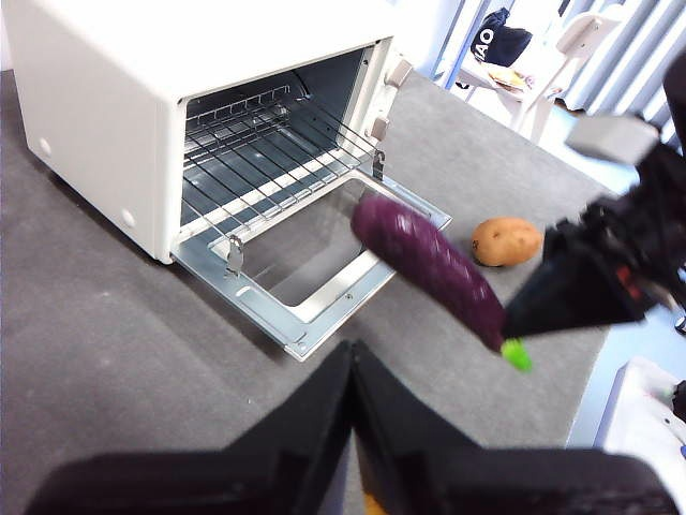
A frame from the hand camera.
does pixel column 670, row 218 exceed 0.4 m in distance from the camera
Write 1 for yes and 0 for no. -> 0
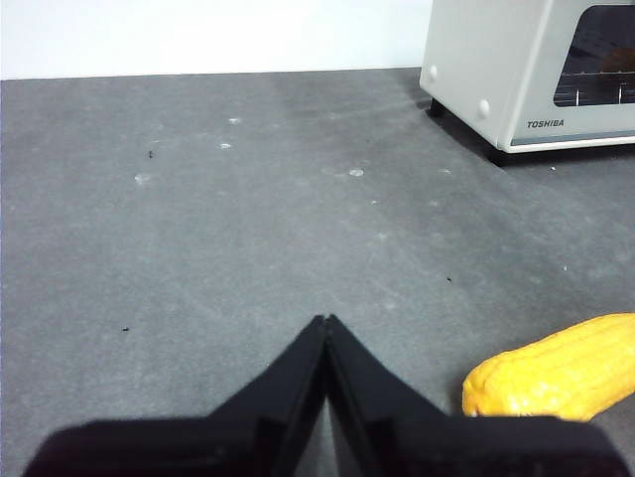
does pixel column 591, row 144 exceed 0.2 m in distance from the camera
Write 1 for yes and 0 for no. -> 1
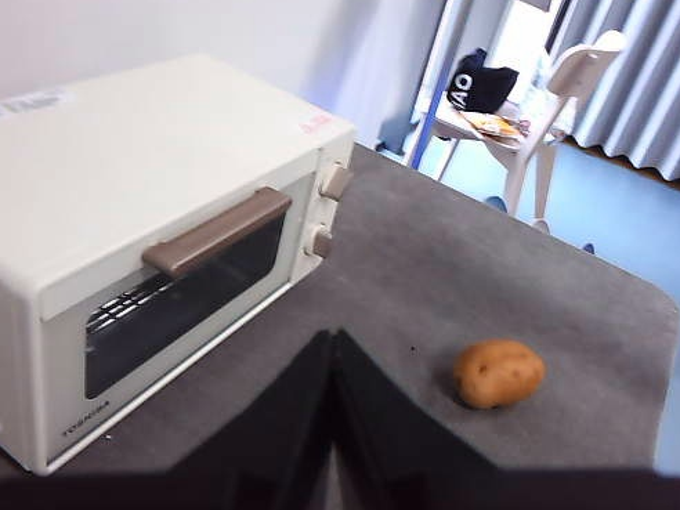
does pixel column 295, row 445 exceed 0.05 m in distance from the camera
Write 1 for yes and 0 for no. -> 1
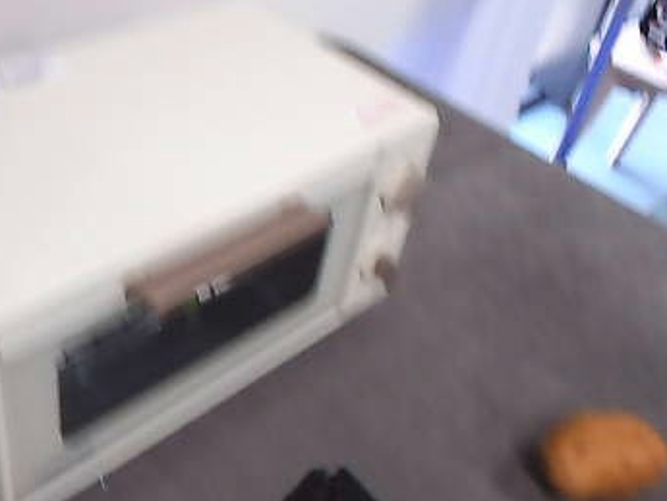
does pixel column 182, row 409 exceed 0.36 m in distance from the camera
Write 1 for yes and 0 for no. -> 1
